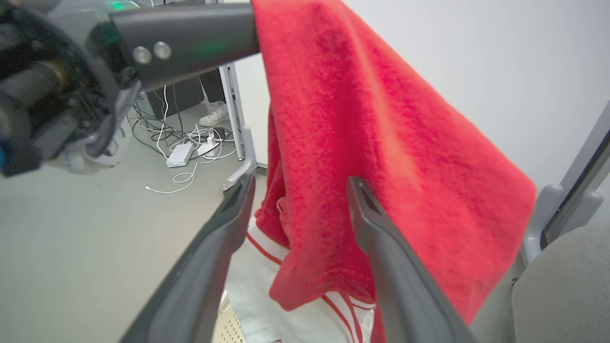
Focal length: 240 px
1. Measured from the camera, is the point at (179, 197) farther than the point at (172, 127)? True or false?
False.
2. Estimate the camera's range to the point at (230, 145).
The camera is 1325 millimeters from the point at (230, 145).
3. Is the point at (452, 65) farther from the camera than the point at (115, 296), or is it the other way around?
The point at (115, 296).
4. Check whether the distance from the camera to the point at (528, 108) exceeds 800 millimeters. True or false?
False.
5. I'd like the distance from the camera to the point at (555, 304).
I'd estimate 315 millimeters.
